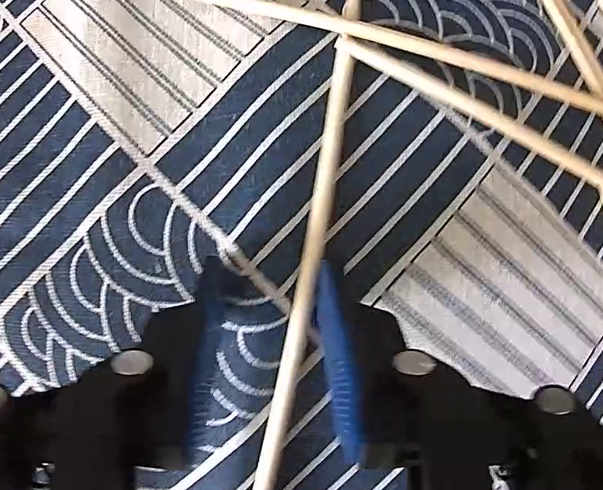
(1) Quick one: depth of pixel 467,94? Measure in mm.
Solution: Around 140 mm.
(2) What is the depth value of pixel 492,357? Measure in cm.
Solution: Close to 13.5 cm.
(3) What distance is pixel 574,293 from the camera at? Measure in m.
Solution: About 0.138 m from the camera.
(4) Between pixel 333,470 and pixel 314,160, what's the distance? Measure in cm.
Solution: Best guess: 9.1 cm.
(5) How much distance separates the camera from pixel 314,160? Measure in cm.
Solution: Pixel 314,160 sits about 13.5 cm away.
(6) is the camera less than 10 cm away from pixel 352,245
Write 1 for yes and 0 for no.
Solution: 0
